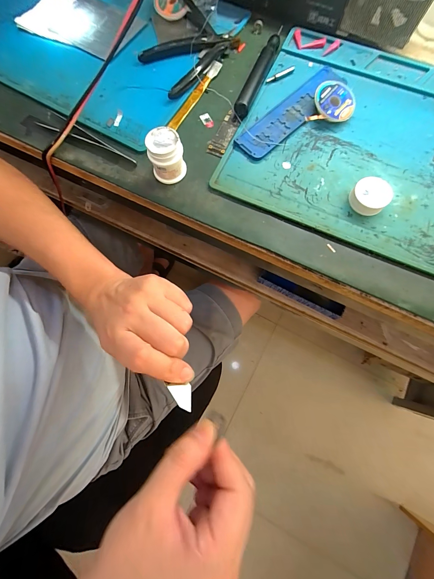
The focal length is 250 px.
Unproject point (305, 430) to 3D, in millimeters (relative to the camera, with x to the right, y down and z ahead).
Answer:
(309, 492, 875)

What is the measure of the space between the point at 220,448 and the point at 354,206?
0.800 feet

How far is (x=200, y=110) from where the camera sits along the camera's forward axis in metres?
0.29

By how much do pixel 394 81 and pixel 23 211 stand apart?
0.43 metres

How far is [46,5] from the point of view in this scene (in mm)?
323

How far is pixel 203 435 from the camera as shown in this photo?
6.91 inches

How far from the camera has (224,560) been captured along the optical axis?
137 mm

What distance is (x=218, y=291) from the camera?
1.610ft

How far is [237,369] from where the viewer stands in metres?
0.95

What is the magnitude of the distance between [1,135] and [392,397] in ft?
3.90

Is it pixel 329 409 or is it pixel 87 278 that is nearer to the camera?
pixel 87 278

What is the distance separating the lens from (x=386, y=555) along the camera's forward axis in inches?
29.83

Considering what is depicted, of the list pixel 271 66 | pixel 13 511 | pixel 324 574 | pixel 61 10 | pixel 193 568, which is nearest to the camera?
pixel 193 568

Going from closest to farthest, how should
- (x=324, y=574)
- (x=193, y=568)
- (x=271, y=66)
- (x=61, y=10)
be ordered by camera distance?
(x=193, y=568), (x=271, y=66), (x=61, y=10), (x=324, y=574)

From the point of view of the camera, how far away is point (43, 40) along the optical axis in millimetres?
313

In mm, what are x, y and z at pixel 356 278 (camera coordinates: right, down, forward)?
(131, -10, 235)

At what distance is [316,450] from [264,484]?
8.33 inches

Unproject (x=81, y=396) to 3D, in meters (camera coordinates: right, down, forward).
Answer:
(-0.158, 0.125, 0.293)

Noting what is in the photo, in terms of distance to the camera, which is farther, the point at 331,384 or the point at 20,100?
the point at 331,384

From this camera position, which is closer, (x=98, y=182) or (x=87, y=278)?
(x=87, y=278)

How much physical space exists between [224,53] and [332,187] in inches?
8.39

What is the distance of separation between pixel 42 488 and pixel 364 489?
97.6 centimetres

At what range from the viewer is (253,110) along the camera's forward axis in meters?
0.28
